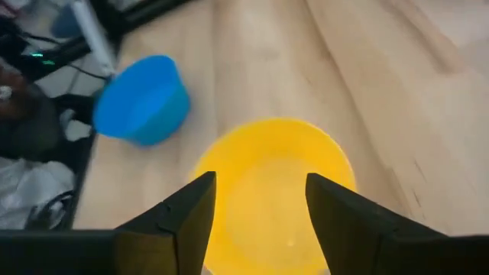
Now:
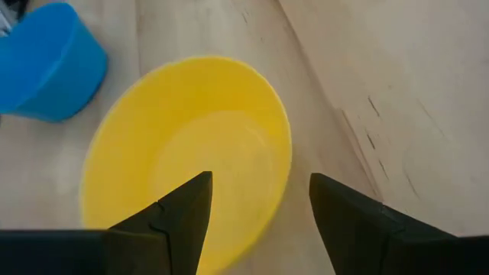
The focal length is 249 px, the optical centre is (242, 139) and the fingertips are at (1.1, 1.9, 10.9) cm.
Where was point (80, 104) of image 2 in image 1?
[165, 135]
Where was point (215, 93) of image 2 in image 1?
[287, 144]
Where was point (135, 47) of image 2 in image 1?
[213, 93]
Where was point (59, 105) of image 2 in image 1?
[151, 136]
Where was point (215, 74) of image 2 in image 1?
[290, 132]
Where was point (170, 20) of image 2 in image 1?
[243, 74]
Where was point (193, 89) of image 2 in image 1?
[270, 140]
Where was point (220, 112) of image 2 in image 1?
[287, 158]
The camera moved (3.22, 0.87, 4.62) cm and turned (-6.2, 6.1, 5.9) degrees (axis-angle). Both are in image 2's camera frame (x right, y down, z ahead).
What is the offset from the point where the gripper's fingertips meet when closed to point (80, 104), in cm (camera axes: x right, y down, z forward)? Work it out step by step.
Match in image 1: (165, 135)
Lens distortion: small
Without the rotation = (165, 135) rotated by (6.2, -6.1, -5.9) degrees = (133, 117)
Parallax in x = 133 − 80 = 53 px
Pixels from centre = 133 − 242 = -109 px
Depth = (focal length × move right − pixels from centre × move ahead) / parallax = (249 × 3.22 − (-109) × 4.62) / 53 = (801.78 − (-503.58)) / 53 = 1305.36 / 53 = 24.6 cm
Right of the camera ≈ -16.1 cm
Down from the camera ≈ -3.6 cm
Offset = (right, down, depth) − fingertips = (-16.1, -3.6, 24.6) − (1.1, 1.9, 10.9) = (-17.2, -5.5, 13.7) cm
Would closing now pinch that exact spot? no
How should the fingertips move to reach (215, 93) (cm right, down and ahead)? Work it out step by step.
Match in image 1: (287, 144)
Lens distortion: small
Without the rotation = (287, 144) rotated by (6.2, -6.1, -5.9) degrees = (259, 114)
Parallax in x = 259 − 215 = 44 px
Pixels from centre = 259 − 242 = 17 px
Depth = (focal length × move right − pixels from centre × move ahead) / parallax = (249 × 3.22 − 17 × 4.62) / 44 = (801.78 − 78.54) / 44 = 723.24 / 44 = 16.4 cm
Right of the camera = (x − centre x) × depth / focal length = (215 − 242) × 16.4 / 249 = -1.8 cm
Down from the camera = (y − centre y) × depth / focal length = (93 − 139) × 16.4 / 249 = -3.0 cm
Offset = (right, down, depth) − fingertips = (-1.8, -3.0, 16.4) − (1.1, 1.9, 10.9) = (-2.9, -4.9, 5.5) cm
Would closing now pinch that exact spot? no
